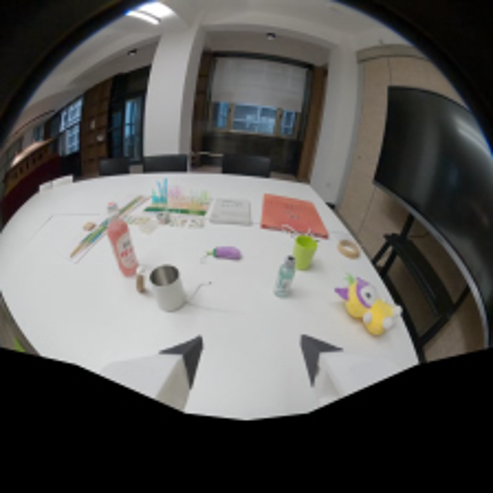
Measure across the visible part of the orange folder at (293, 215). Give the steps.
True size ≈ 29.2 cm
Opposite edges: (263, 210), (322, 220)
Size in the image = √((322 - 263)² + (220 - 210)²) = 60 px
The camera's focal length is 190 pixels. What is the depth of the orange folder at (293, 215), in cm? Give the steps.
Depth = focal length × true size / size in the image = 190 × 29.2 / 60 = 92.5 cm
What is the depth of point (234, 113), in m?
3.937
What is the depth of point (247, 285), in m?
0.524
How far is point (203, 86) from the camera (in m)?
3.084
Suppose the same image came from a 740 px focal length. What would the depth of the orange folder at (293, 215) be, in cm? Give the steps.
Depth = focal length × true size / size in the image = 740 × 29.2 / 60 = 360.1 cm
